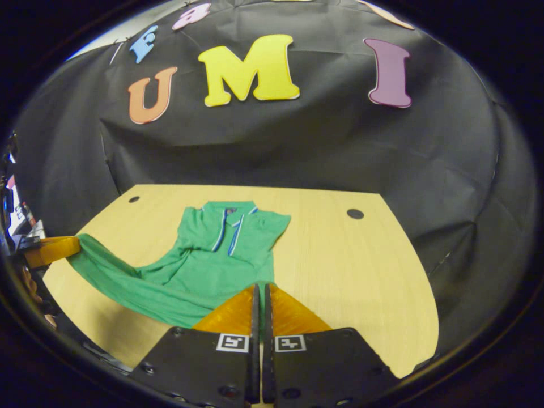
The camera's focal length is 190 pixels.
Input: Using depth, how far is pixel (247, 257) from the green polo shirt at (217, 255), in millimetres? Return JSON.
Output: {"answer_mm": 72}
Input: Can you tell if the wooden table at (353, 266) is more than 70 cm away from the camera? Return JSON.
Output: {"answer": false}
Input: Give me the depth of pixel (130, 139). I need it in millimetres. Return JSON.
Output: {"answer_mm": 663}
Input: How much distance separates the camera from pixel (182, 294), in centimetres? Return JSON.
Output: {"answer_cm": 23.4}
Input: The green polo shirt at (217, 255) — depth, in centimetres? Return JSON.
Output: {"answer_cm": 38.0}
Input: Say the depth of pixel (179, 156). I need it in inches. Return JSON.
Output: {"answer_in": 27.5}
